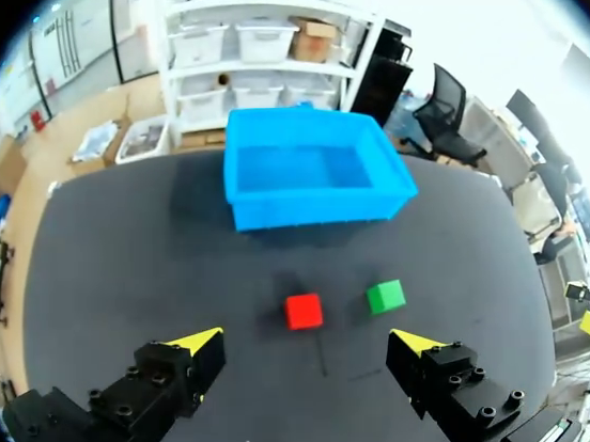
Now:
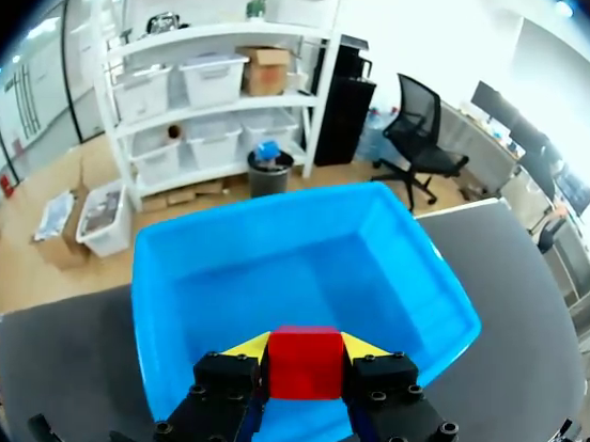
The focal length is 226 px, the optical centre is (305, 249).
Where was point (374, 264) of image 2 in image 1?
[361, 166]
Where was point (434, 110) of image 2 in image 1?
[460, 100]
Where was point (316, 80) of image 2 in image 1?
[357, 56]
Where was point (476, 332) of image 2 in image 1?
[413, 195]
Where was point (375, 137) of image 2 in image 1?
[406, 116]
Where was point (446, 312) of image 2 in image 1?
[397, 187]
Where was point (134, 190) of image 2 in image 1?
[176, 126]
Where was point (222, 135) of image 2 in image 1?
[266, 89]
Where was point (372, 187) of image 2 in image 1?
[365, 117]
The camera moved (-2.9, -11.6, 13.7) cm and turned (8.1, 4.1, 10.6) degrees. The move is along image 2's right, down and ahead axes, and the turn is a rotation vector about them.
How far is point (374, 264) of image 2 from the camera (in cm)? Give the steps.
Same point in image 1: (361, 166)
Lens distortion: too large to triangulate
Estimated depth: about 23.7 cm
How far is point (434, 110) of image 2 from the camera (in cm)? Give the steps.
Same point in image 1: (460, 100)
Lens distortion: too large to triangulate
Estimated depth: about 85.8 cm
